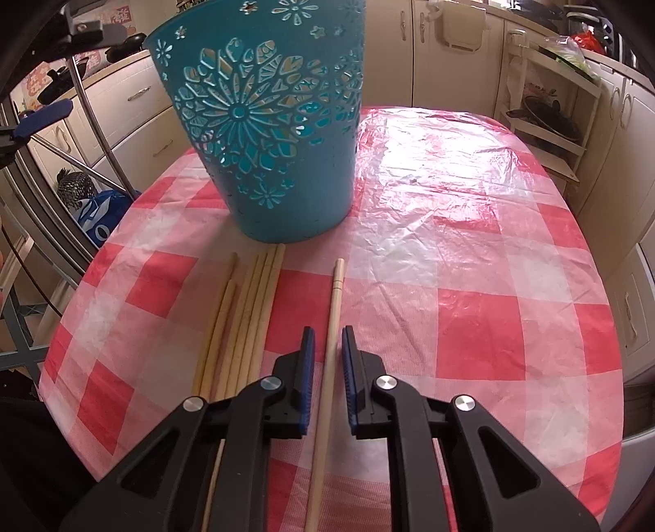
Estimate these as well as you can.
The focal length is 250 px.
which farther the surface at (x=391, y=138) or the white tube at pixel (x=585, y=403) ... Not found.
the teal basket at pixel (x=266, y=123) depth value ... 100mm.
